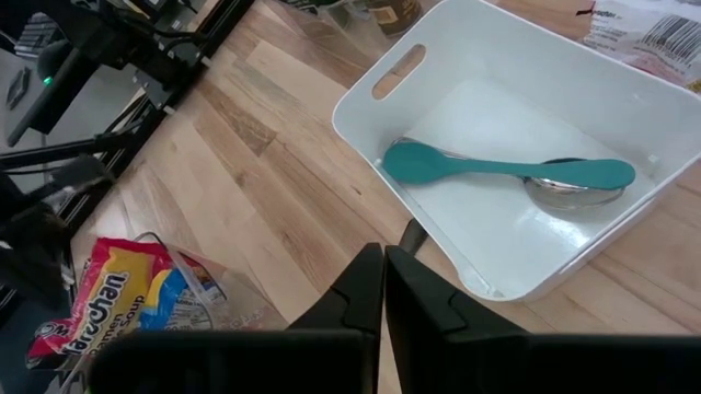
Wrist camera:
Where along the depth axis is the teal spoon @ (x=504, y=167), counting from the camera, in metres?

0.258 metres

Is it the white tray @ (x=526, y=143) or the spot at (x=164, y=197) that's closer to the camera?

the white tray @ (x=526, y=143)

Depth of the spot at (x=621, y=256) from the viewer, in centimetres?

22.1 centimetres

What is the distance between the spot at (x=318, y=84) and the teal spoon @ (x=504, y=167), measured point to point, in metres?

0.265 metres

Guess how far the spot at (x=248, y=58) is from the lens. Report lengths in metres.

0.554 metres

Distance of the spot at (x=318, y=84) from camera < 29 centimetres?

no

